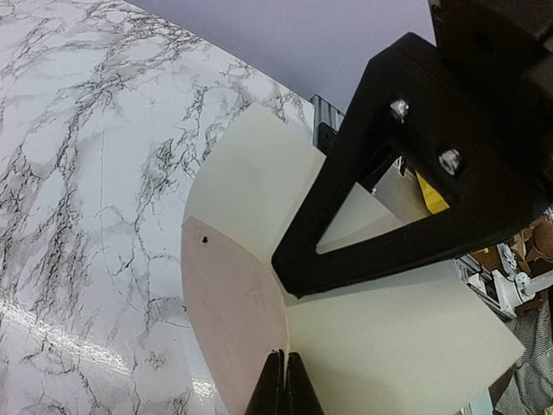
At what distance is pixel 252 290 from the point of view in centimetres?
10.9

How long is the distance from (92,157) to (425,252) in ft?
1.025

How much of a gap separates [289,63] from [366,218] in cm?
60.1

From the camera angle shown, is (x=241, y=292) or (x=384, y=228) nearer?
(x=384, y=228)

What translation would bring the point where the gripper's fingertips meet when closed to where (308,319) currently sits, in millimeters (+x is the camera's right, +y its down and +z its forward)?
(8, -17, 1)

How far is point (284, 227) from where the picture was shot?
0.104 metres

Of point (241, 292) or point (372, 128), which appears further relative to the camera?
point (241, 292)

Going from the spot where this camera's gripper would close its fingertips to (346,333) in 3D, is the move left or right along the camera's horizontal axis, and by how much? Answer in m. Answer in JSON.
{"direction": "right", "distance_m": 0.020}

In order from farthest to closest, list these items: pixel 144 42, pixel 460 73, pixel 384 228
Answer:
pixel 144 42, pixel 384 228, pixel 460 73

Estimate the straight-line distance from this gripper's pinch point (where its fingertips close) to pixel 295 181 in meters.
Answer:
0.065

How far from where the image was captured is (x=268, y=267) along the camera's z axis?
4.16 inches

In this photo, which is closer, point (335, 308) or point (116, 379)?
point (335, 308)

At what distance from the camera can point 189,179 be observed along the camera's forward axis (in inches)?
12.71

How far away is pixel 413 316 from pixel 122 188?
28.3cm

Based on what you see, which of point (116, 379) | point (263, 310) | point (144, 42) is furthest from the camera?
point (144, 42)

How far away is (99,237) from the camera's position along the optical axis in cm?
23.0

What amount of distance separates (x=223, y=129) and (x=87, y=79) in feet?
0.680

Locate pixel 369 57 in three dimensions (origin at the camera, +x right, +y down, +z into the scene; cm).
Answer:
(19.3, -34.4, 56.3)

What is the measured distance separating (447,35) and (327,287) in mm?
81

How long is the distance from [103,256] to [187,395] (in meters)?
0.142

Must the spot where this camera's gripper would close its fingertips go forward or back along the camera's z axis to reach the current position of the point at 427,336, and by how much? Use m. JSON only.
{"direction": "back", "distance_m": 0.020}

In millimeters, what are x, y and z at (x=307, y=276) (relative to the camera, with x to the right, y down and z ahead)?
(8, 19, 88)

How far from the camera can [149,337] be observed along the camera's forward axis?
21.6 centimetres

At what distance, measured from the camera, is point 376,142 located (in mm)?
86

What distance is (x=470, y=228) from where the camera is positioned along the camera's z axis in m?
0.059

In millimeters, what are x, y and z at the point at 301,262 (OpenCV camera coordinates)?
(6, 15, 91)

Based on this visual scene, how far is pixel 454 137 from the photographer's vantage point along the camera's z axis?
0.206 feet
